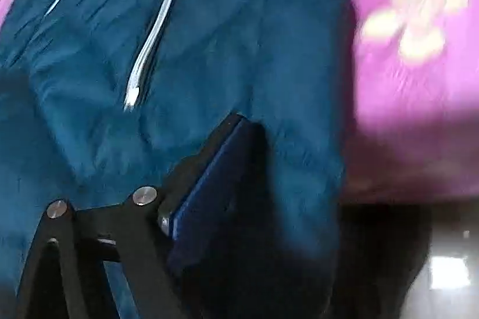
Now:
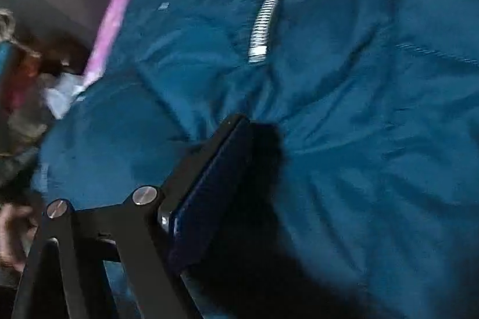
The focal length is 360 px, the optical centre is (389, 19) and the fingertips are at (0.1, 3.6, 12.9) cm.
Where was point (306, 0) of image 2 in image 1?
[176, 60]
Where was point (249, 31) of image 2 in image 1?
[126, 75]
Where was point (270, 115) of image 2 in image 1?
[139, 170]
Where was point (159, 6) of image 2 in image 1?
[53, 1]
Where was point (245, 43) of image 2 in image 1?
[121, 89]
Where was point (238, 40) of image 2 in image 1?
[116, 83]
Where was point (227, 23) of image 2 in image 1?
[109, 59]
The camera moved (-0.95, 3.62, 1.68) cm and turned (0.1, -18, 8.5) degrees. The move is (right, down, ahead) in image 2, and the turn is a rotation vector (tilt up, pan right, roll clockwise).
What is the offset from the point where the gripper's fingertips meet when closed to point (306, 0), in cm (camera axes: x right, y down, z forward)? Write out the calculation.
In image 1: (176, 60)
Lens distortion: too large to triangulate
Estimated depth ≈ 13.8 cm
Right of the camera = (x - centre x) * depth / focal length = (306 - 389) * 13.8 / 360 = -3.2 cm
Down from the camera = (y - centre y) * depth / focal length = (0 - 19) * 13.8 / 360 = -0.7 cm
From the fingertips = (right, down, depth) - fingertips = (-3.2, -0.7, 13.8) - (0.1, 3.6, 12.9) = (-3.3, -4.3, 0.9) cm
Between the fingers? no
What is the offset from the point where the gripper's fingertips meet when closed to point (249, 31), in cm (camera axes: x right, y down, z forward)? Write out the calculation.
In image 1: (126, 75)
Lens distortion: too large to triangulate
Estimated depth ≈ 14.6 cm
Right of the camera ≈ -6.0 cm
Down from the camera ≈ 0.5 cm
From the fingertips = (right, down, depth) - fingertips = (-6.0, 0.5, 14.6) - (0.1, 3.6, 12.9) = (-6.1, -3.1, 1.7) cm
Between the fingers? no
